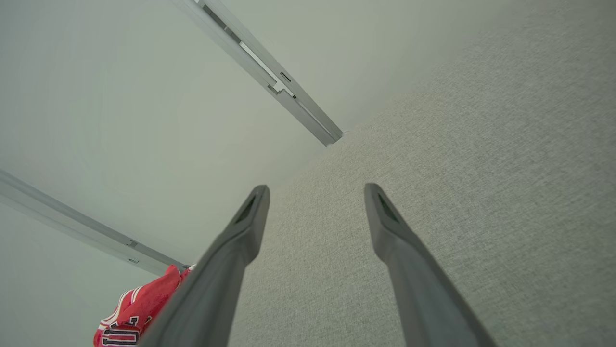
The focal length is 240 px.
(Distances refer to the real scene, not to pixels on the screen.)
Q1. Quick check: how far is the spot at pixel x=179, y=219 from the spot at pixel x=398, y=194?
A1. It comes to 999 mm.

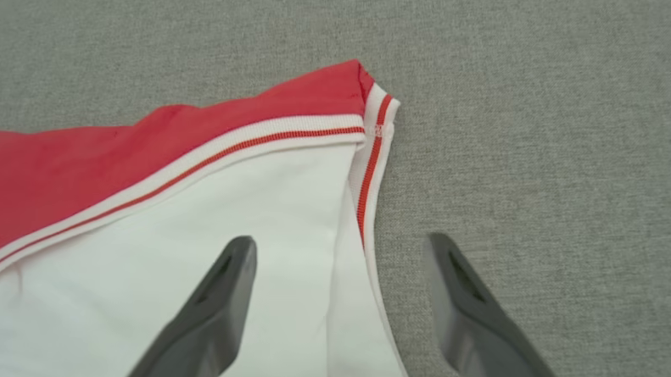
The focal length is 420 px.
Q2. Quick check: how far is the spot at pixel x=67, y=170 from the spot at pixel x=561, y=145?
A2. It comes to 226 mm.

